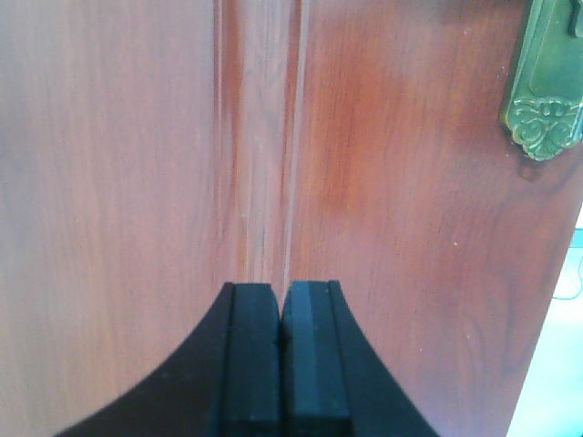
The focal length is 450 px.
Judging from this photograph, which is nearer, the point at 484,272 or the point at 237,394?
the point at 237,394

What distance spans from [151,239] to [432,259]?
24.3cm

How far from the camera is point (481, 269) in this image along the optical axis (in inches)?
15.67

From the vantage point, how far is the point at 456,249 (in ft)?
1.283

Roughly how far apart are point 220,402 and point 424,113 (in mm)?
315

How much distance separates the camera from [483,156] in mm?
354

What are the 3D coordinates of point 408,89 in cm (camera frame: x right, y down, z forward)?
(9.3, -8.0, 33.4)

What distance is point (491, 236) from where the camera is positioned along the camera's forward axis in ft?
1.260

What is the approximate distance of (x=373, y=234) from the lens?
38.5 centimetres

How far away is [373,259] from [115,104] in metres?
0.245

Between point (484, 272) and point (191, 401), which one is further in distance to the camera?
point (484, 272)

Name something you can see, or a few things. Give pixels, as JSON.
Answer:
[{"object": "door panel", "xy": [137, 155]}]

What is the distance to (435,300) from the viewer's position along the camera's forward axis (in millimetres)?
413

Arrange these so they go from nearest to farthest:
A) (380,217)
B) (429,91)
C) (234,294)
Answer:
(234,294), (429,91), (380,217)

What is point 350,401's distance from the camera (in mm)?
68

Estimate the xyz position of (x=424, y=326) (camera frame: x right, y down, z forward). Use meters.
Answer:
(0.133, 0.119, 0.424)

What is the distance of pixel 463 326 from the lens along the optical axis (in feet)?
1.393

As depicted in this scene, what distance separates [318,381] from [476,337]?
1.349 ft
